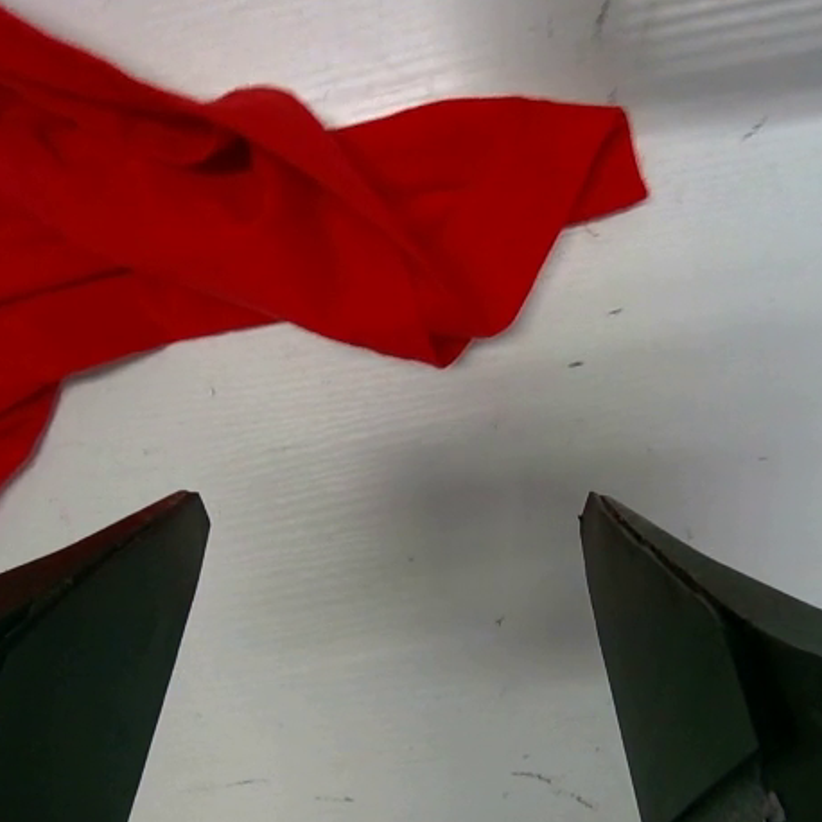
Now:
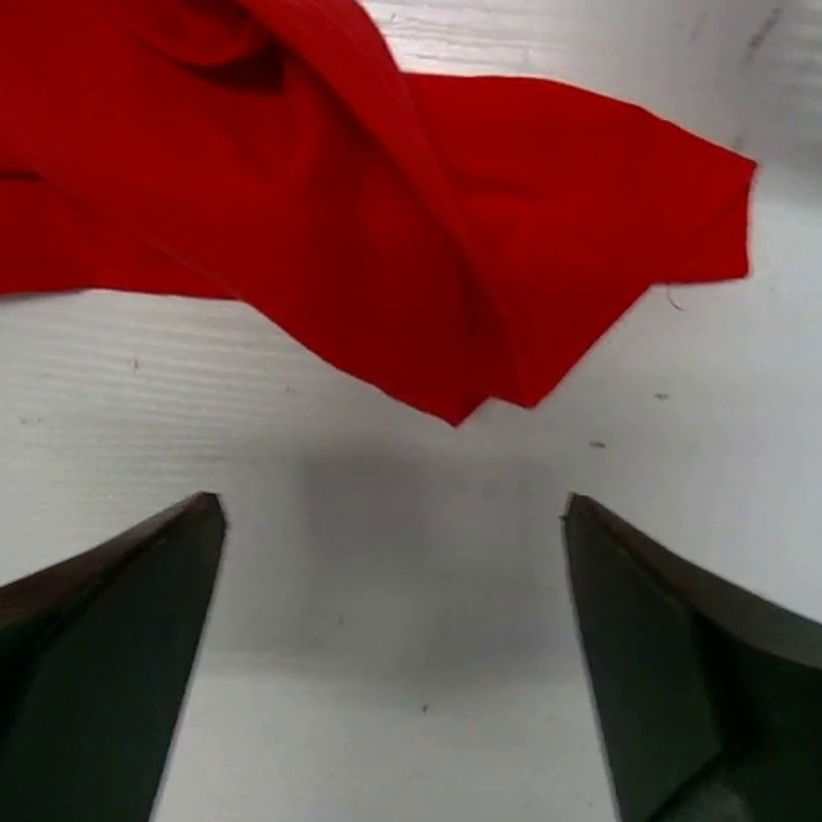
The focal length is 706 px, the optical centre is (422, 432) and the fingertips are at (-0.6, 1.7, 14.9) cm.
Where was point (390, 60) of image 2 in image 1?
[317, 124]
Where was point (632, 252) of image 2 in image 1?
[538, 208]
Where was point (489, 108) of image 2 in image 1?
[406, 133]
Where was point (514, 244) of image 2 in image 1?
[450, 226]
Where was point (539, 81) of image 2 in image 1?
[438, 103]
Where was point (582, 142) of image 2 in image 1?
[480, 136]
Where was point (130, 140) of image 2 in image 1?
[164, 225]
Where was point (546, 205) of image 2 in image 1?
[467, 190]
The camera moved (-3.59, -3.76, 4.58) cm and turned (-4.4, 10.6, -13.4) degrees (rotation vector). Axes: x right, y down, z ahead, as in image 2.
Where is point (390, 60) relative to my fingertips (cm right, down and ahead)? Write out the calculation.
Match in image 1: (317, 124)
Lens distortion: small
Corrected for the turn = (317, 124) rotated by (4.4, -10.6, 13.4) degrees = (261, 11)
Shift in x = 261 − 390 = -129 px
Pixels from centre = 261 − 422 = -161 px
Depth = (focal length × move right − pixels from centre × move ahead) / shift = (706 × (-3.59) − (-161) × 4.58) / (-129) = (-2534.54 − (-737.38)) / (-129) = -1797.16 / (-129) = 13.9 cm
Right of the camera = (x − centre x) × depth / focal length = (390 − 422) × 13.9 / 706 = -0.6 cm
Down from the camera = (y − centre y) × depth / focal length = (60 − 432) × 13.9 / 706 = -7.3 cm
From the fingertips = (right, down, depth) − fingertips = (-0.6, -7.3, 13.9) − (-0.6, 1.7, 14.9) = (0.0, -9.0, -1.0) cm
Is that point where the fingertips would close? no
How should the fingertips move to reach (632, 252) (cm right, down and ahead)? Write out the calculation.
Match in image 1: (538, 208)
Lens distortion: small
Corrected for the turn = (538, 208) rotated by (4.4, -10.6, 13.4) degrees = (464, 171)
Shift in x = 464 − 632 = -168 px
Pixels from centre = 464 − 422 = 42 px
Depth = (focal length × move right − pixels from centre × move ahead) / shift = (706 × (-3.59) − 42 × 4.58) / (-168) = (-2534.54 − 192.36) / (-168) = -2726.9 / (-168) = 16.2 cm
Right of the camera = (x − centre x) × depth / focal length = (632 − 422) × 16.2 / 706 = 4.8 cm
Down from the camera = (y − centre y) × depth / focal length = (252 − 432) × 16.2 / 706 = -4.1 cm
From the fingertips = (right, down, depth) − fingertips = (4.8, -4.1, 16.2) − (-0.6, 1.7, 14.9) = (5.4, -5.8, 1.3) cm
Is that point where the fingertips would close? no
